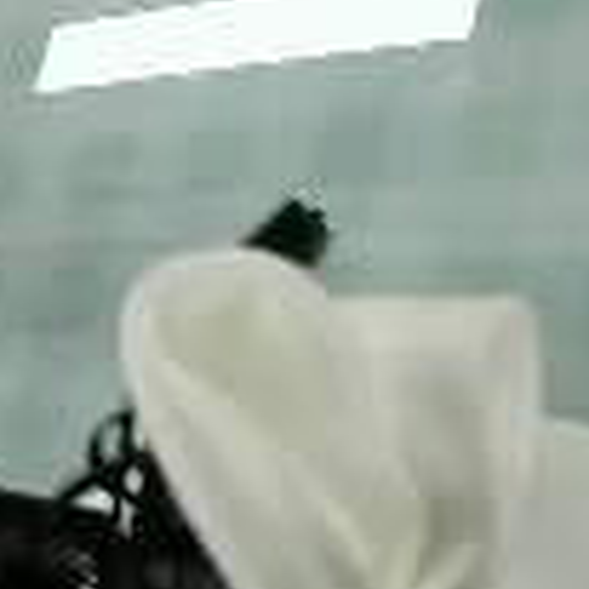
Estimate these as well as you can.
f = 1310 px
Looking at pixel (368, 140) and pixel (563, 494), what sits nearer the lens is pixel (563, 494).
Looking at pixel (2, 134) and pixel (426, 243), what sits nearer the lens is pixel (426, 243).
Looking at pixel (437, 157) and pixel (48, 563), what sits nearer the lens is pixel (48, 563).
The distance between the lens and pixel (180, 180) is 67.6 centimetres.
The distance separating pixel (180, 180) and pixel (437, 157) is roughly 14.4 centimetres.
